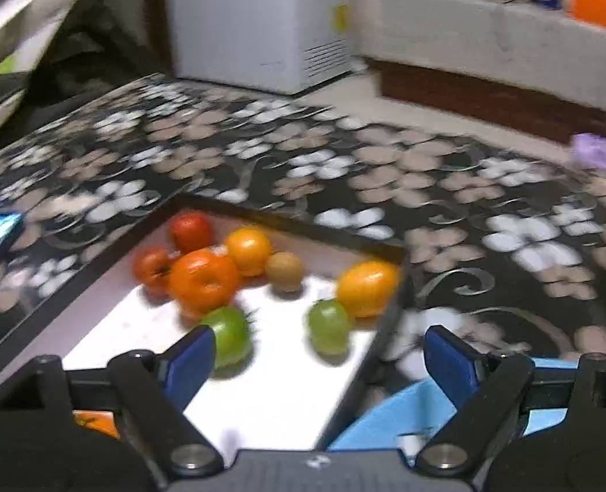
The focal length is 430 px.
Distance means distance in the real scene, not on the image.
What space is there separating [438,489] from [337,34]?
2.15 meters

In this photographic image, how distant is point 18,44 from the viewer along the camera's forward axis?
83.3 cm

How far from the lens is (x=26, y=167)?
1.504ft

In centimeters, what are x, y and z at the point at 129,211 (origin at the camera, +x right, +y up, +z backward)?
(-15.7, 3.1, -36.6)

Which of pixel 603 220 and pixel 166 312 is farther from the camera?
pixel 603 220

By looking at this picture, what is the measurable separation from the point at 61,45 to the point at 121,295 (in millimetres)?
1116

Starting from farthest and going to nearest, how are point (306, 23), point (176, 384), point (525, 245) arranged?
point (306, 23)
point (525, 245)
point (176, 384)

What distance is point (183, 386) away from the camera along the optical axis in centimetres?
10.1

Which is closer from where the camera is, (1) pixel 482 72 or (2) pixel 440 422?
(2) pixel 440 422

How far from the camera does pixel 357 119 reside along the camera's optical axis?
0.50m

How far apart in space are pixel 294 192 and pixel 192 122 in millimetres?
227

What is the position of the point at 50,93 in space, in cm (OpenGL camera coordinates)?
(-73.1, 42.8, -102.3)

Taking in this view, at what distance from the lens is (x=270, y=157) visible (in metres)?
0.43

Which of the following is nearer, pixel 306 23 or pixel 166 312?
pixel 166 312

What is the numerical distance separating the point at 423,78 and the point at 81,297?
171.7 cm

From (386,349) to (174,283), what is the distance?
0.412 ft

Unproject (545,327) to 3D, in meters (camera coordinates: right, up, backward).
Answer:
(0.152, -0.053, -0.238)

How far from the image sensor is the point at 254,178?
1.307 ft

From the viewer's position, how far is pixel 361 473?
0.05 m

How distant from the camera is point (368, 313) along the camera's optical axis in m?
0.24

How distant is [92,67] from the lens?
3.974 ft

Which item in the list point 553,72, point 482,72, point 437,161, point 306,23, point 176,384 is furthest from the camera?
point 306,23

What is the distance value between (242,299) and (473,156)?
0.952 ft
